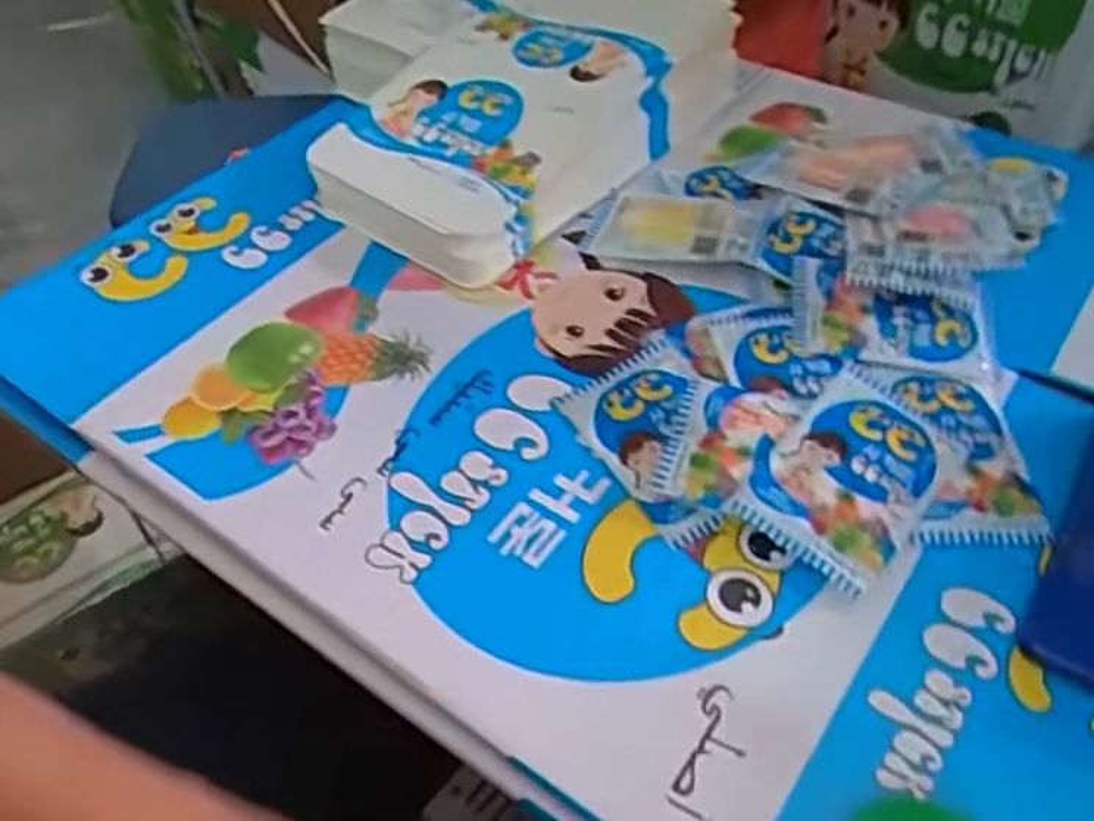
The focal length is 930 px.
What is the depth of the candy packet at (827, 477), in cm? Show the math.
Edges: (899, 404), (780, 545)
Real size ≈ 8.2 cm
Size in the image = √((899 − 780)² + (545 − 404)²) = 185 px
Depth = focal length × real size / size in the image = 930 × 8.2 / 185 = 41.2 cm
